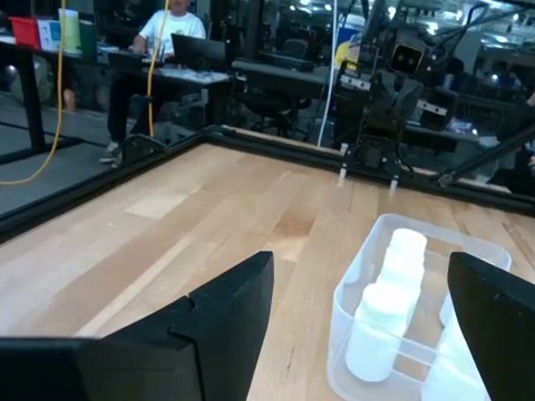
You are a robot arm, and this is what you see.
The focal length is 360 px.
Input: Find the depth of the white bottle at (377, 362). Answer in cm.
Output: 25 cm
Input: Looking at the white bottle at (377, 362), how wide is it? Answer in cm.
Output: 3 cm
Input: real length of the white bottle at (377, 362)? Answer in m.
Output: 0.07 m
